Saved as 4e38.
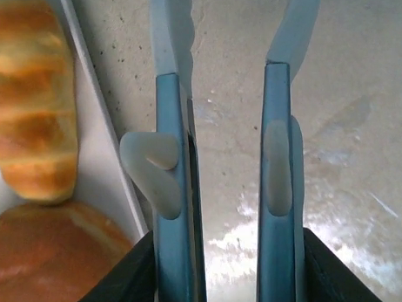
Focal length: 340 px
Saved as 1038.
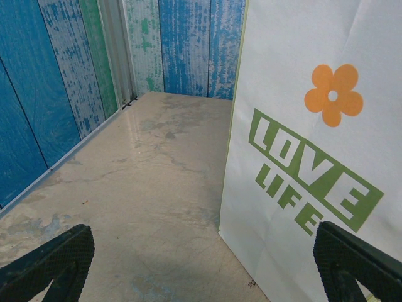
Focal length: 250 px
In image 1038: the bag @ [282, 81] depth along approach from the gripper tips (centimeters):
5.1
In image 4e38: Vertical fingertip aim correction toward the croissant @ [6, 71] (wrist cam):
up
